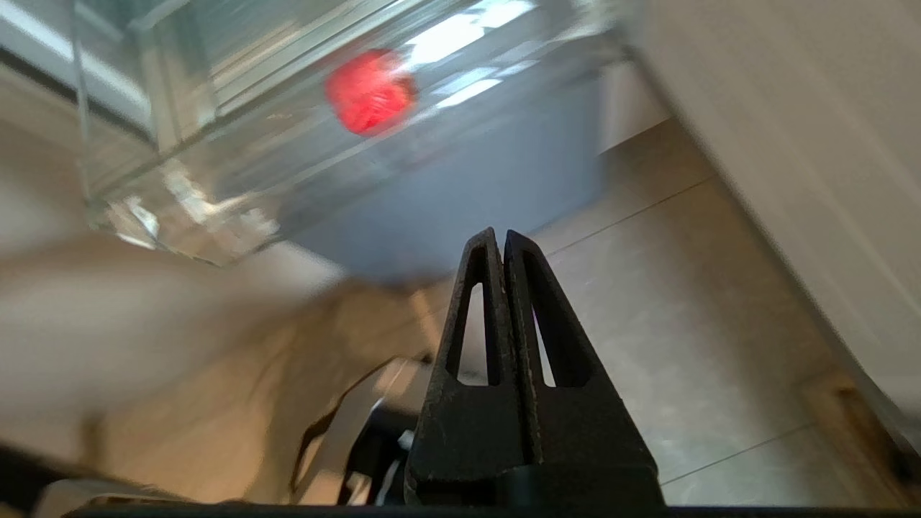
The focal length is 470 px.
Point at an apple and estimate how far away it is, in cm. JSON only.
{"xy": [369, 90], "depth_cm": 41.6}
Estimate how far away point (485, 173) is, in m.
0.889
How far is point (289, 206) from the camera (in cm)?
46.5
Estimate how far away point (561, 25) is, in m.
0.436
